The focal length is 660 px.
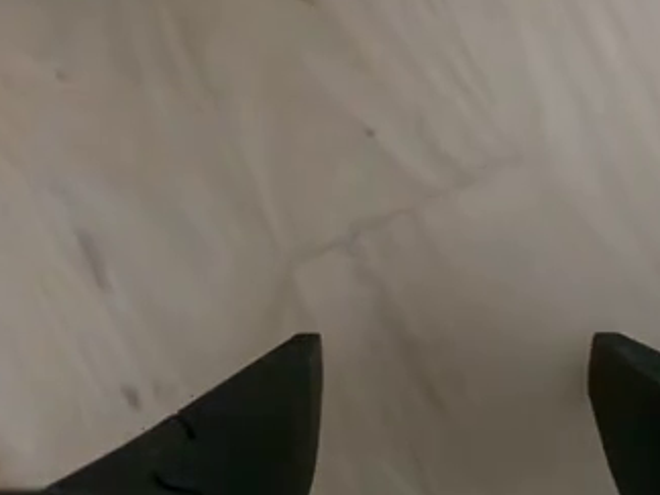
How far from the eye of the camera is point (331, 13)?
12.5 centimetres

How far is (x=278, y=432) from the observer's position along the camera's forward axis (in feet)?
0.260

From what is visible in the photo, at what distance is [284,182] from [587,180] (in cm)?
5.5

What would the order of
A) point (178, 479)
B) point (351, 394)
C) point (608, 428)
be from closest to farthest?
point (178, 479), point (608, 428), point (351, 394)

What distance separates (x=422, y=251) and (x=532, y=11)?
48 mm

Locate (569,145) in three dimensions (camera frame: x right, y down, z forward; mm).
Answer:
(43, -18, 114)

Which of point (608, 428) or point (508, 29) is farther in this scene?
point (508, 29)

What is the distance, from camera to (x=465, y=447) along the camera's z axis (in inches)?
4.42

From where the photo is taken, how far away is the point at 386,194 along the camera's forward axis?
119 mm

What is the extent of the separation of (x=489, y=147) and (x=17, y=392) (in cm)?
9.9

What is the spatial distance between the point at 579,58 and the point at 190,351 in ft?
0.290

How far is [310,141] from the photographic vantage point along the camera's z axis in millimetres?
123

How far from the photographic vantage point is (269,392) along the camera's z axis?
3.23 inches

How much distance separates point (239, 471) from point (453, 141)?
72 mm

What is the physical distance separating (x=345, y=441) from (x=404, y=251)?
3.5cm

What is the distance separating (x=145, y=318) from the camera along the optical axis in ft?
0.412

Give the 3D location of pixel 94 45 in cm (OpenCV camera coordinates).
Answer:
(-4.6, -4.0, 13.3)

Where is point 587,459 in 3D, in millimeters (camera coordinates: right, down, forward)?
(44, 36, 108)

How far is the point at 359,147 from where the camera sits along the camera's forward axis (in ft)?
0.397

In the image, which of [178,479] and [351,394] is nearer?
[178,479]

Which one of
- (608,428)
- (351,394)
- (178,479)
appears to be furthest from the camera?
(351,394)

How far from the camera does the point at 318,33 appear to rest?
0.409 feet

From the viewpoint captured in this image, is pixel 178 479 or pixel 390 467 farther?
pixel 390 467
